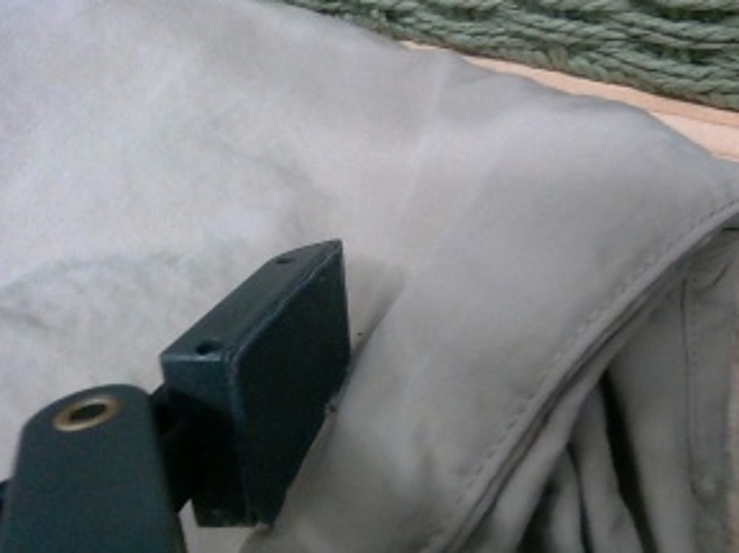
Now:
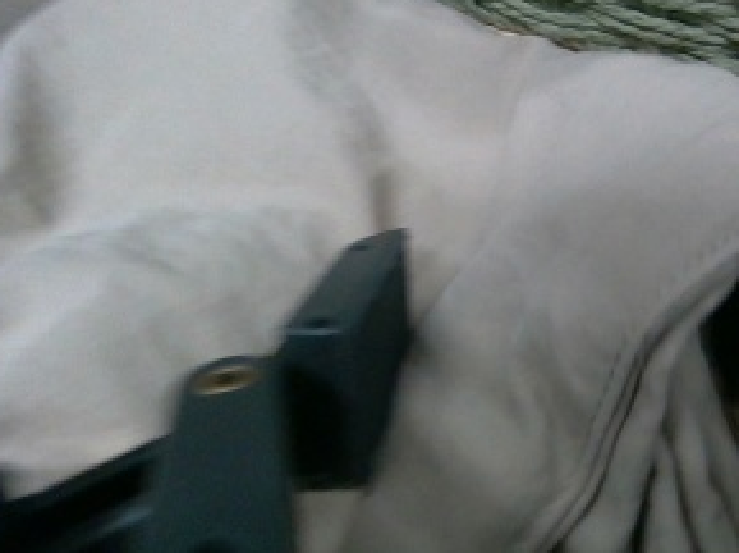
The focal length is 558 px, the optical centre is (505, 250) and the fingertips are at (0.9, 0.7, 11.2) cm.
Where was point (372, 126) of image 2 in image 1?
[282, 156]
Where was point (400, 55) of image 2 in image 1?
[310, 84]
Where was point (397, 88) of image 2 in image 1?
[310, 117]
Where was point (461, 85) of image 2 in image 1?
[375, 111]
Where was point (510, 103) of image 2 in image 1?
[425, 125]
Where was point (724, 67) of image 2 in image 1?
[629, 66]
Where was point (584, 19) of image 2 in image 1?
[490, 26]
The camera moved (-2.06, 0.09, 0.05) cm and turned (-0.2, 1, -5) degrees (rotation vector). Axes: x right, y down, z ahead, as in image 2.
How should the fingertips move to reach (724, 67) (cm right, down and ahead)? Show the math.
Same point in image 1: (629, 66)
Lens distortion: small
With the camera's turn undone = (629, 66) rotated by (0.2, -1, 5) degrees = (635, 76)
Parallax in x = 635 - 724 = -89 px
Pixels from centre = 635 - 505 = 130 px
Depth = (focal length * move right - pixels from centre * move ahead) / parallax = (558 * (-2.06) - 130 * 0.05) / (-89) = (-1149.48 - 6.5) / (-89) = -1155.98 / (-89) = 13.0 cm
Right of the camera = (x - centre x) * depth / focal length = (724 - 505) * 13.0 / 558 = 5.1 cm
Down from the camera = (y - centre y) * depth / focal length = (67 - 250) * 13.0 / 558 = -4.3 cm
From the fingertips = (right, down, depth) - fingertips = (5.1, -4.3, 13.0) - (0.9, 0.7, 11.2) = (4.2, -5.0, 1.8) cm
Would the fingertips close on that exact spot? no
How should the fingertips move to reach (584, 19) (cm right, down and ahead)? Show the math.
Same point in image 1: (490, 26)
Lens distortion: small
With the camera's turn undone = (490, 26) rotated by (0.2, -1, 5) degrees = (500, 23)
Parallax in x = 500 - 584 = -84 px
Pixels from centre = 500 - 505 = -5 px
Depth = (focal length * move right - pixels from centre * move ahead) / parallax = (558 * (-2.06) - (-5) * 0.05) / (-84) = (-1149.48 - (-0.25)) / (-84) = -1149.23 / (-84) = 13.7 cm
Right of the camera = (x - centre x) * depth / focal length = (584 - 505) * 13.7 / 558 = 1.9 cm
Down from the camera = (y - centre y) * depth / focal length = (19 - 250) * 13.7 / 558 = -5.7 cm
From the fingertips = (right, down, depth) - fingertips = (1.9, -5.7, 13.7) - (0.9, 0.7, 11.2) = (1.0, -6.4, 2.5) cm
Would the fingertips close on that exact spot? no
